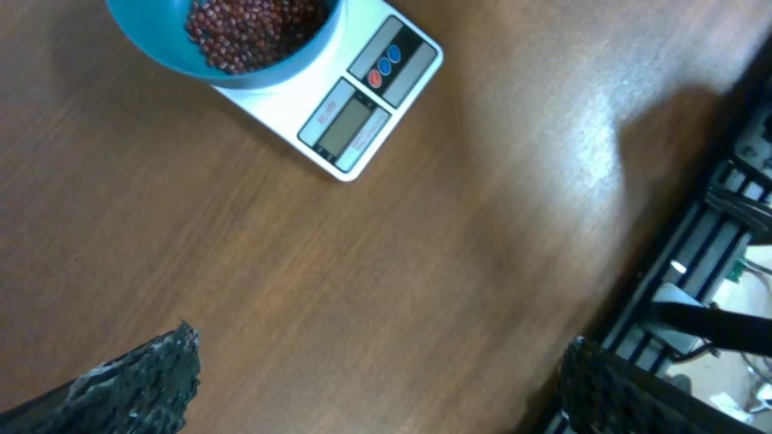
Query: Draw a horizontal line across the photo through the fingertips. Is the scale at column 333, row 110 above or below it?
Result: Above.
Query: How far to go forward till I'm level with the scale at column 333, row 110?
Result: 27.8 cm.
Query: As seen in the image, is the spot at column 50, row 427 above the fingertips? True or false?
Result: False.
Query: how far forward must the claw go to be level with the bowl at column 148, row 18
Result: 25.0 cm.
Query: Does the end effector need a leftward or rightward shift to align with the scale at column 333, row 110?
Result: Left.
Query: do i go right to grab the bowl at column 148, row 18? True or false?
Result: False.
